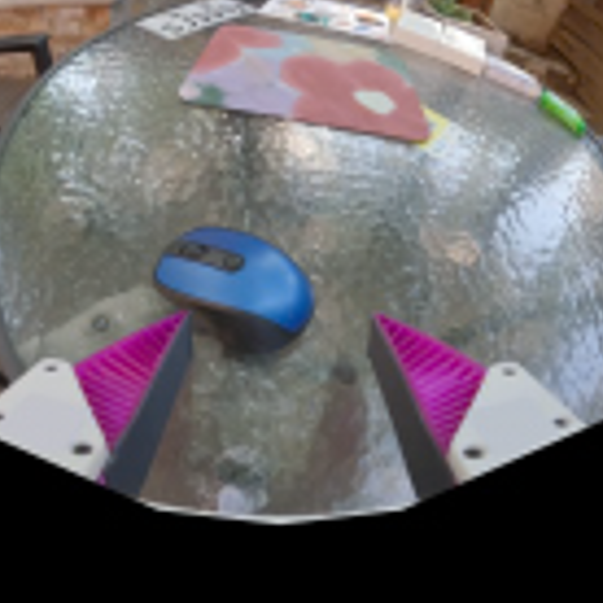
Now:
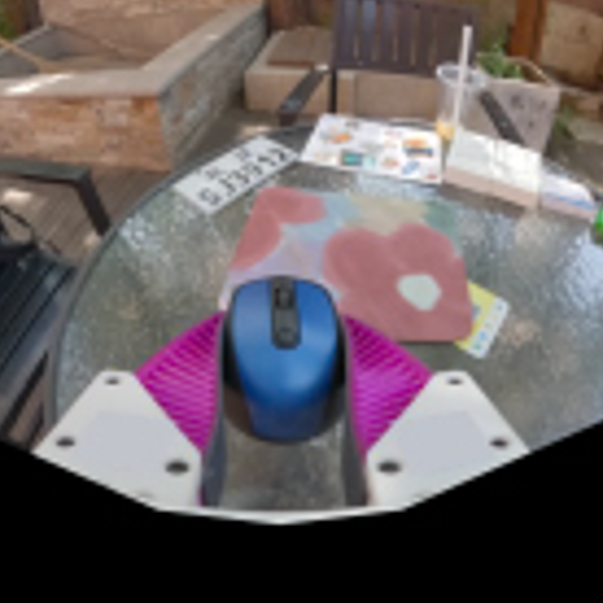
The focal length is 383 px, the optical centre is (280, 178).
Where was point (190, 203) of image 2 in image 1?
[151, 33]
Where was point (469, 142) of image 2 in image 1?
[417, 20]
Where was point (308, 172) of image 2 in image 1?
[265, 20]
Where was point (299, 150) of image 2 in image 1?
[257, 8]
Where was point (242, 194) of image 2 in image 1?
[203, 28]
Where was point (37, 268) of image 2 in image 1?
out of view
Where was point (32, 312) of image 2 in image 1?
out of view
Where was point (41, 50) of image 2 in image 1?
out of view
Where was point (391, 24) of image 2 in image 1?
out of view
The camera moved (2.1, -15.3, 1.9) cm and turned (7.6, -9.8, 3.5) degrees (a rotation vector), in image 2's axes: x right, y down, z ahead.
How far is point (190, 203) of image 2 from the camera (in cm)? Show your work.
In image 1: (151, 33)
Lens distortion: too large to triangulate
Estimated depth ≈ 49.1 cm
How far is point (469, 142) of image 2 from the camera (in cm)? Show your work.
In image 1: (417, 20)
Lens distortion: too large to triangulate
Estimated depth ≈ 54.5 cm
